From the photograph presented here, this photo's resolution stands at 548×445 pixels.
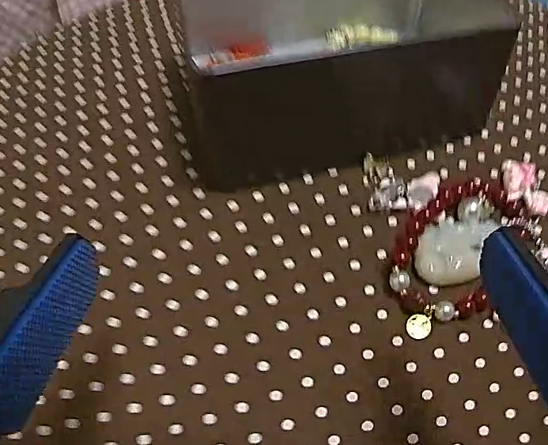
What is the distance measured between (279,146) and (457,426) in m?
0.131

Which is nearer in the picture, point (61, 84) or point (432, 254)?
point (432, 254)

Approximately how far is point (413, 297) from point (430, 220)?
0.036m

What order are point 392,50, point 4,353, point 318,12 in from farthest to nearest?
point 318,12 > point 392,50 > point 4,353

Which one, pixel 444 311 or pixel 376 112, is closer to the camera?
pixel 444 311

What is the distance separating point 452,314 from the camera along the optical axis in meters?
0.176

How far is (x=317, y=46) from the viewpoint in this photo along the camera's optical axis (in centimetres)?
26.9

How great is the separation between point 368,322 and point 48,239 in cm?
13.7

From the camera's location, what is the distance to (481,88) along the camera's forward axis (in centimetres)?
20.5

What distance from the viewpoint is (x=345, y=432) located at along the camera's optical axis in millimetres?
156

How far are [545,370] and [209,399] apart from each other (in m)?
0.114

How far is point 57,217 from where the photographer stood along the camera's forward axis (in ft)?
0.670

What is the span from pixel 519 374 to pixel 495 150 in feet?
0.385

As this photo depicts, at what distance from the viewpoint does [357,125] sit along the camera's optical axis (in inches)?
7.91

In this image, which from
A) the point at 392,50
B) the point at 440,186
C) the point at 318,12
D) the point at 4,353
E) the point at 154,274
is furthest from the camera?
the point at 318,12

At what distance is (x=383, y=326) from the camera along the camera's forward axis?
0.587 ft

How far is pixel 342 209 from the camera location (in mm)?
209

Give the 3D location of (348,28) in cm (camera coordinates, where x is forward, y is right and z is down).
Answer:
(26.8, 4.4, -11.2)

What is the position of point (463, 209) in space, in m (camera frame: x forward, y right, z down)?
(0.200, 0.081, -0.003)

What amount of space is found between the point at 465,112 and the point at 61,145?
0.199 meters

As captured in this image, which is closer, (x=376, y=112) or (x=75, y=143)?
(x=376, y=112)

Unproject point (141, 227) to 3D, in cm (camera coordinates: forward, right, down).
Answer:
(20.3, -5.6, 0.3)

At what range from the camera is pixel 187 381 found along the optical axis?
16.7 centimetres
